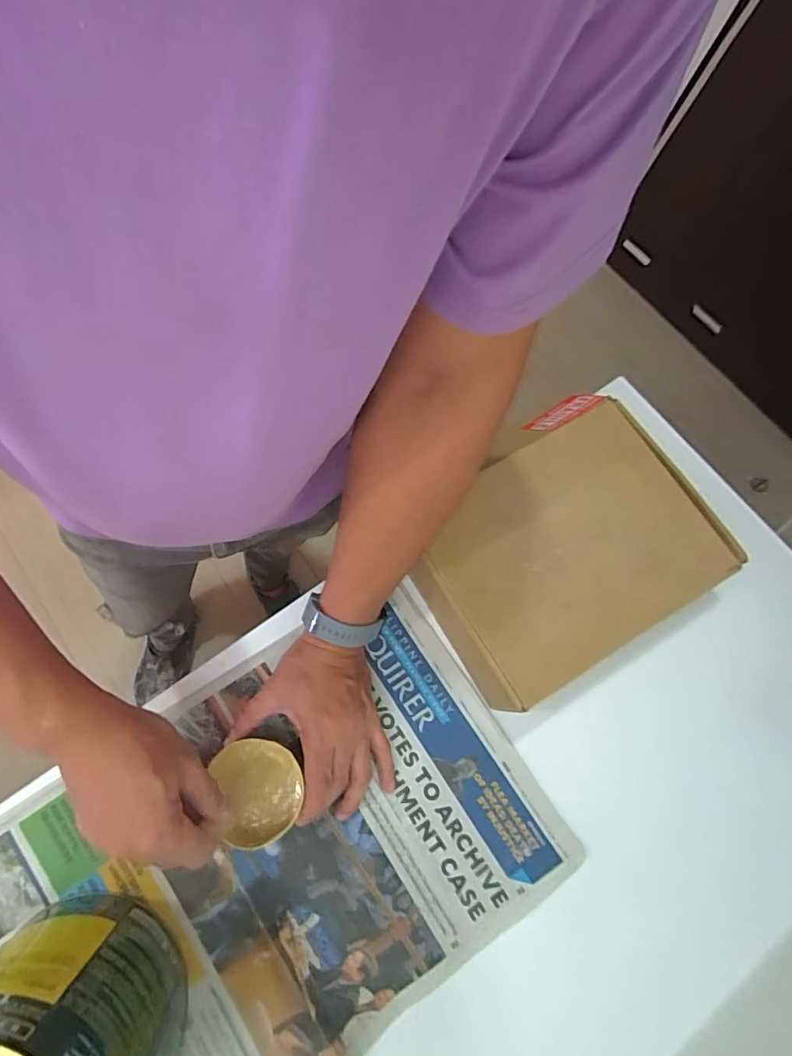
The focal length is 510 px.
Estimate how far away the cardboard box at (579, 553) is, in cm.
49.3
